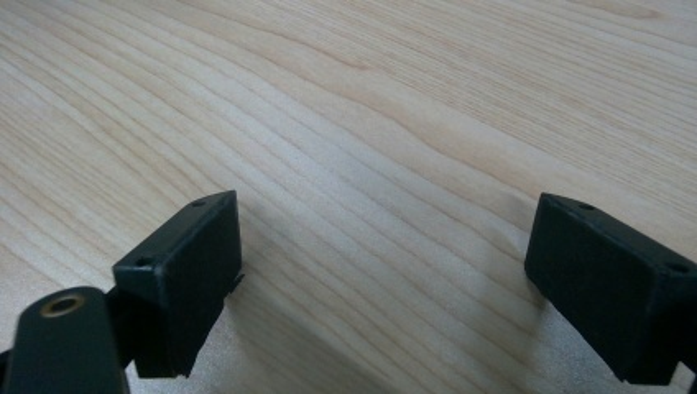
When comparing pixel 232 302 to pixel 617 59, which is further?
pixel 617 59

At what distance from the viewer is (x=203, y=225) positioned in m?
0.070

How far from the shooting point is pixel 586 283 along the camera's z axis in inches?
2.77

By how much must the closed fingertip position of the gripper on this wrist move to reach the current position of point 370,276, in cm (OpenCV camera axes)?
(-0.3, 1.6, -1.4)

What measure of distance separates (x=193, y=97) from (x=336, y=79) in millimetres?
52

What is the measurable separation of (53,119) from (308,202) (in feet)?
0.321

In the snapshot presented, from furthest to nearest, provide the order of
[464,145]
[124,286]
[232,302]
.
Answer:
[464,145] → [232,302] → [124,286]

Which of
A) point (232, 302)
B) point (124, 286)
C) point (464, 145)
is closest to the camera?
point (124, 286)

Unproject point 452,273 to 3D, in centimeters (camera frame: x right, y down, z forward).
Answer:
(2.9, 2.1, 9.9)

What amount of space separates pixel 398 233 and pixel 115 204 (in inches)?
3.41

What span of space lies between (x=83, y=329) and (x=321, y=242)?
6.1 centimetres

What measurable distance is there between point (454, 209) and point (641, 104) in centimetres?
8.4

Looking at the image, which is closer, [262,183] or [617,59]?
[262,183]

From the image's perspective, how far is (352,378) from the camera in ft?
0.285

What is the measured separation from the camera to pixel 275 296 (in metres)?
0.096

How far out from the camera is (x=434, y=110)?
12.6 cm

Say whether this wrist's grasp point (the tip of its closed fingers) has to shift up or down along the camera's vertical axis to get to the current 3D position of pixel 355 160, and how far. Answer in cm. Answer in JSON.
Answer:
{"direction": "up", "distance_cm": 1.8}

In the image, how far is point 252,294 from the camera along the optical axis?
0.316ft

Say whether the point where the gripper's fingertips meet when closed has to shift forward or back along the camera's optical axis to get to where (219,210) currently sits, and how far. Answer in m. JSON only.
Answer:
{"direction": "back", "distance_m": 0.036}

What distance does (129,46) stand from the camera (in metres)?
0.143

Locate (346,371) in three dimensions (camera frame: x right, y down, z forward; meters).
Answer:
(0.000, 0.043, 0.088)

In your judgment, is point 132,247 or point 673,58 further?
point 673,58

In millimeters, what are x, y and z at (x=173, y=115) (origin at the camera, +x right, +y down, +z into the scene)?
(-62, -29, 126)

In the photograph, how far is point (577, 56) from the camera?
138 mm

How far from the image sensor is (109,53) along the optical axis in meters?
0.141

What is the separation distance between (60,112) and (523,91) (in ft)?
0.549

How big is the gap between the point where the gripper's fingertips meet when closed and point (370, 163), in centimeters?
1.8
